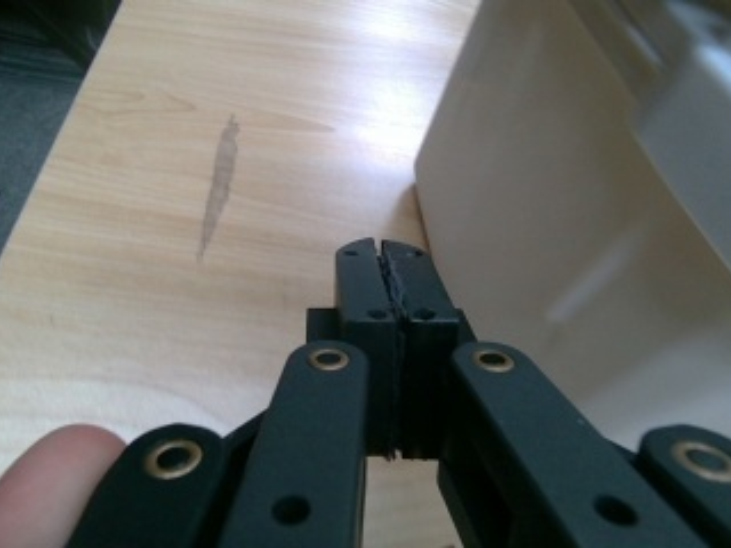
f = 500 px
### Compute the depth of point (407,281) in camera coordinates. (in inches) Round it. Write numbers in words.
four inches

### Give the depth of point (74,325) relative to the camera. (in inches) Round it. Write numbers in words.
six inches

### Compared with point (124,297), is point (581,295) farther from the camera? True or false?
false

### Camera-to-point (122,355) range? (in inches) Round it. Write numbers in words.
six inches

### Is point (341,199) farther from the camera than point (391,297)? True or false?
true

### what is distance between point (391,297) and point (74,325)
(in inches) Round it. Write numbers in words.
five inches

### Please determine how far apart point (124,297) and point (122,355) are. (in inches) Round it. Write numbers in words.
one inch

